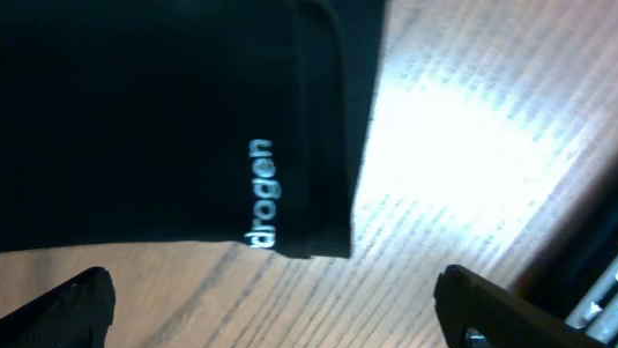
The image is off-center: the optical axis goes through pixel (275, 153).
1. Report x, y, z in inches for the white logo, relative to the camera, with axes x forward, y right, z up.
(4.8, -0.1, -0.5)
